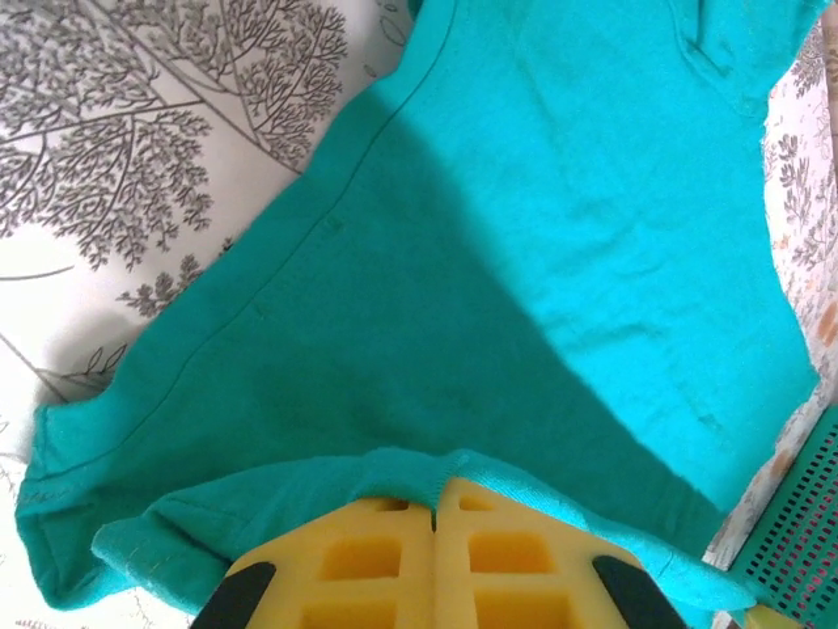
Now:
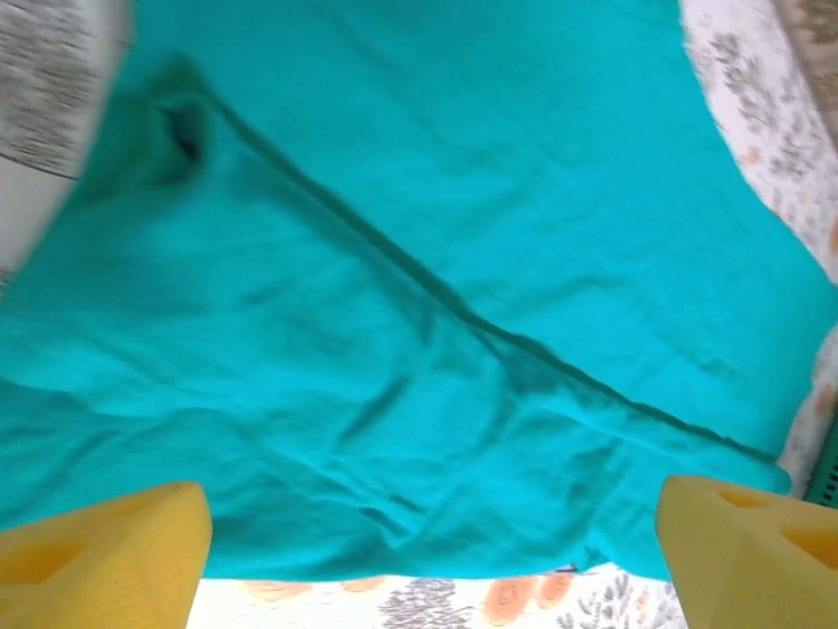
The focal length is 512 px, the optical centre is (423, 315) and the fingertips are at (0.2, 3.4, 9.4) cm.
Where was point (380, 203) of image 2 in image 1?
[513, 233]
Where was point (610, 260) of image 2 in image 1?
[658, 313]
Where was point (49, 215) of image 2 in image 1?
[273, 198]
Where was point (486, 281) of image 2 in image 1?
[567, 314]
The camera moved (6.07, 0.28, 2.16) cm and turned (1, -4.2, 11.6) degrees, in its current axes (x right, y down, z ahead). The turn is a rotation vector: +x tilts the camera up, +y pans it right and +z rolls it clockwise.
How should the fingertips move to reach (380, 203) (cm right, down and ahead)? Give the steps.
In image 1: (513, 233)
Lens distortion: small
With the camera's turn undone = (513, 233) rotated by (-1, 4.2, -11.6) degrees = (534, 221)
Disparity in x = 534 - 380 = 154 px
Pixels from centre = 534 - 423 = 111 px
Depth = (focal length * move right - pixels from centre * move ahead) / disparity = (512 * 6.07 - 111 * 2.16) / 154 = (3107.84 - 239.76) / 154 = 2868.08 / 154 = 18.6 cm
Right of the camera = (x - centre x) * depth / focal length = (380 - 423) * 18.6 / 512 = -1.6 cm
Down from the camera = (y - centre y) * depth / focal length = (203 - 315) * 18.6 / 512 = -4.1 cm
From the fingertips = (right, down, depth) - fingertips = (-1.6, -4.1, 18.6) - (0.2, 3.4, 9.4) = (-1.8, -7.5, 9.2) cm
Would the fingertips close on that exact spot? no
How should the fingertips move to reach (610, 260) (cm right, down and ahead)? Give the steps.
In image 1: (658, 313)
Lens distortion: small
With the camera's turn undone = (658, 313) rotated by (-1, 4.2, -11.6) degrees = (700, 269)
Disparity in x = 700 - 610 = 90 px
Pixels from centre = 700 - 423 = 277 px
Depth = (focal length * move right - pixels from centre * move ahead) / disparity = (512 * 6.07 - 277 * 2.16) / 90 = (3107.84 - 598.32) / 90 = 2509.52 / 90 = 27.9 cm
Right of the camera = (x - centre x) * depth / focal length = (610 - 423) * 27.9 / 512 = 10.2 cm
Down from the camera = (y - centre y) * depth / focal length = (260 - 315) * 27.9 / 512 = -3.0 cm
From the fingertips = (right, down, depth) - fingertips = (10.2, -3.0, 27.9) - (0.2, 3.4, 9.4) = (10.0, -6.4, 18.5) cm
Would the fingertips close on that exact spot? no
